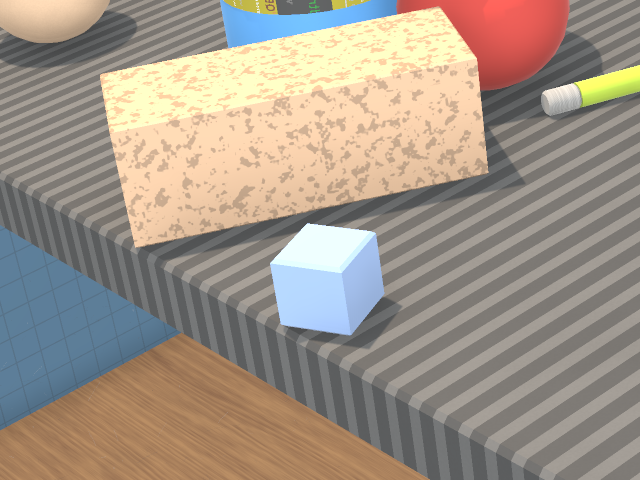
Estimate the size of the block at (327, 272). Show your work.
Actual span ~ 3.4 cm
Opposite edges: (320, 330), (333, 227)
Apparent span = sqrt((333 - 320)**2 + (330 - 227)**2) = 104 px
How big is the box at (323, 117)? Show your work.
Actual span ~ 13.4 cm
Opposite edges: (116, 161), (479, 85)
Apparent span = sqrt((479 - 116)**2 + (161 - 85)**2) = 371 px
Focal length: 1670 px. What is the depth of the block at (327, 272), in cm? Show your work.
Depth = focal length * actual span / apparent span = 1670 * 3.4 / 104 = 54.6 cm
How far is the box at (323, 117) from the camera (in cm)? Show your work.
Depth = focal length * actual span / apparent span = 1670 * 13.4 / 371 = 60.3 cm
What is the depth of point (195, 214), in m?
0.611
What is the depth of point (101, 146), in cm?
69.5
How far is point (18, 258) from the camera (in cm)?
171.2
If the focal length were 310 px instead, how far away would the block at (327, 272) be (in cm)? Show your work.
Depth = focal length * actual span / apparent span = 310 * 3.4 / 104 = 10.1 cm
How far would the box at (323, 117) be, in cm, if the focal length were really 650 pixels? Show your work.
Depth = focal length * actual span / apparent span = 650 * 13.4 / 371 = 23.5 cm
